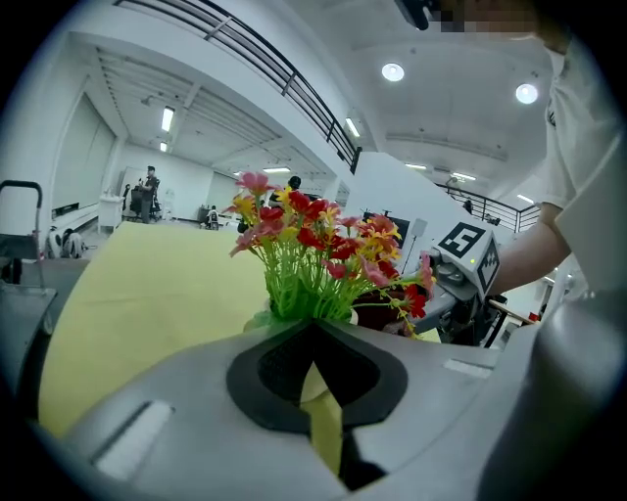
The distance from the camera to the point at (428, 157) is 18 ft.
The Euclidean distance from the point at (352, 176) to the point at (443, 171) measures 20 ft.
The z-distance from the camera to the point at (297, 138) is 8 ft.
